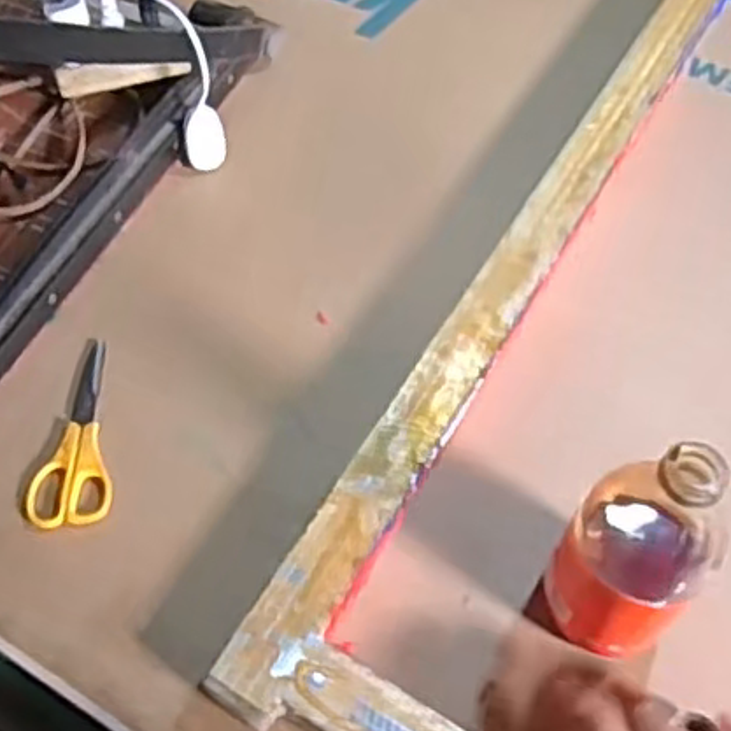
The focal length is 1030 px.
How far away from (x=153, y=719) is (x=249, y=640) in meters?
0.070

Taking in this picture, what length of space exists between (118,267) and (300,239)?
130 millimetres

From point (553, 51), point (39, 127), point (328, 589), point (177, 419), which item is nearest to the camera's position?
point (328, 589)

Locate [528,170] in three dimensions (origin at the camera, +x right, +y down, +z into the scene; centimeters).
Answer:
(11.4, -13.9, 74.8)

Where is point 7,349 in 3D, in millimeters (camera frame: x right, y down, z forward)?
(-229, -10, 639)

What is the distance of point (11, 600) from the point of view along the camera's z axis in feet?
1.911

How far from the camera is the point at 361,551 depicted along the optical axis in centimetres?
58.4

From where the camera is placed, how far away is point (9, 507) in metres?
0.607

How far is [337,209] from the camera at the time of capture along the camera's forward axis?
0.738 meters

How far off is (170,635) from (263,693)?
0.243 ft

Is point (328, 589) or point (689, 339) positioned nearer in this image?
point (328, 589)

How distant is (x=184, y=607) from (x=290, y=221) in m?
0.283

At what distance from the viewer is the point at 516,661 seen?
0.584 metres

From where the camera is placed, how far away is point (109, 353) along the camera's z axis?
66.5 centimetres

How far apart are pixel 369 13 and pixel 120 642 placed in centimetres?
56.3

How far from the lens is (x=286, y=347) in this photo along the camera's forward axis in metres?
0.679

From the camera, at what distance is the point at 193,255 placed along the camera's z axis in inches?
28.06

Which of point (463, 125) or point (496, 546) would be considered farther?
point (463, 125)

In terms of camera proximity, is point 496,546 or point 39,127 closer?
point 496,546

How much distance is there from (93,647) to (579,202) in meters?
0.426

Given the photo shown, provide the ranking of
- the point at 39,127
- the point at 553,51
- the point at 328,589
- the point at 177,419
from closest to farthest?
the point at 328,589 < the point at 177,419 < the point at 39,127 < the point at 553,51

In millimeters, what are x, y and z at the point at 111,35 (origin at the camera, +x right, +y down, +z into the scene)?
(-177, -230, 691)

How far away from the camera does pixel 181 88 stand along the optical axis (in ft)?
2.432
